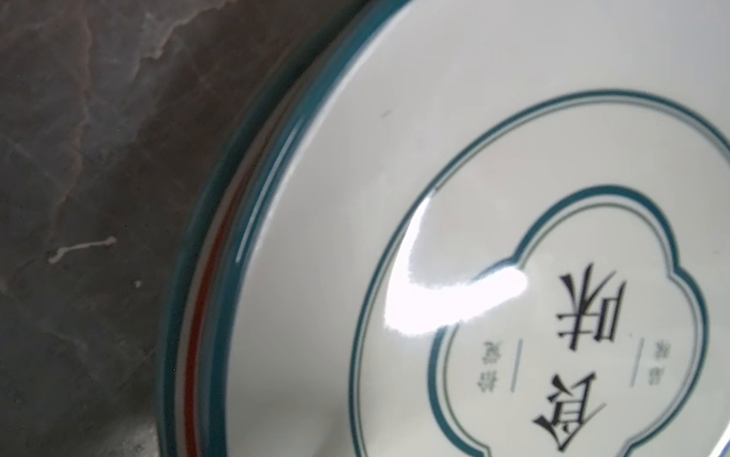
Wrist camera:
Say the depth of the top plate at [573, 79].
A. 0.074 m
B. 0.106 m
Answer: B
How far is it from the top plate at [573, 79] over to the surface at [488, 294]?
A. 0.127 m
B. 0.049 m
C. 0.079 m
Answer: B
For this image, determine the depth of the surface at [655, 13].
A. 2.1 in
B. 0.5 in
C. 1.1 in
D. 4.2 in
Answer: D
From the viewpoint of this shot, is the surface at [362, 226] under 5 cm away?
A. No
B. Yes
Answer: A
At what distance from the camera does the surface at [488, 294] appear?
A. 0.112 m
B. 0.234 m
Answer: A
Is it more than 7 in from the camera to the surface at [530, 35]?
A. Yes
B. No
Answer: B
